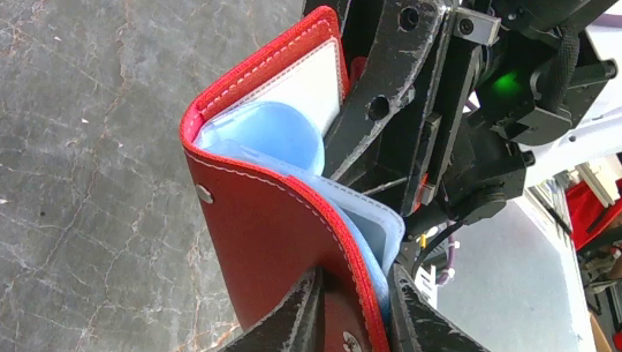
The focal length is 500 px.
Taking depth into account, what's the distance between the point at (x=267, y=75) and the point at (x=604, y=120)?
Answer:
Approximately 335 millimetres.
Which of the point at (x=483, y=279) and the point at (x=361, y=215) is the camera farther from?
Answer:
The point at (x=483, y=279).
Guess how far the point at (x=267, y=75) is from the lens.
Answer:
Approximately 154 millimetres.
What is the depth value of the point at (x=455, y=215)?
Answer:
Approximately 433 millimetres.
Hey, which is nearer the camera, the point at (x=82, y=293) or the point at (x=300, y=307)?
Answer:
The point at (x=300, y=307).
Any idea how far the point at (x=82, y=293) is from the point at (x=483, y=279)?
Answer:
Approximately 472 millimetres.
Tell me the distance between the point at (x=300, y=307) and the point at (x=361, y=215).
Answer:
Approximately 33 millimetres.
